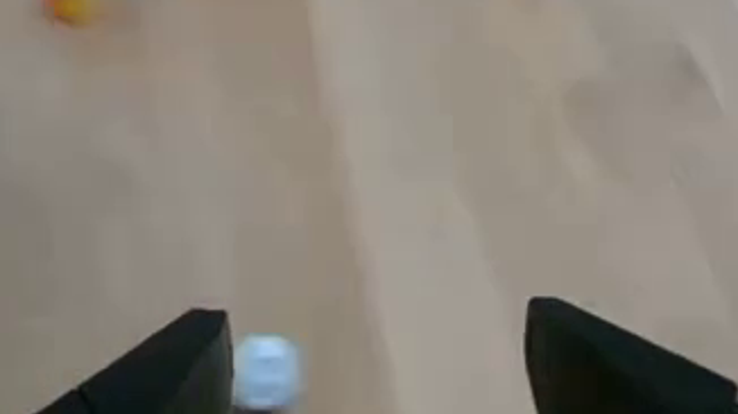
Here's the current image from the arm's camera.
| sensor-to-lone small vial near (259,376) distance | 18 centimetres. |
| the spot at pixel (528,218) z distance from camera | 28 centimetres. |
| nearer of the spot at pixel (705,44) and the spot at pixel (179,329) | The spot at pixel (179,329). |
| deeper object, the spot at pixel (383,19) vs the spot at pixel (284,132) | The spot at pixel (383,19). |
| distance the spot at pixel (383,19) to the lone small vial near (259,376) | 20 centimetres. |
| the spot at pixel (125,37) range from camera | 29 centimetres. |
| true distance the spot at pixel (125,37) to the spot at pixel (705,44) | 28 centimetres. |
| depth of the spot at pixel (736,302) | 29 centimetres. |
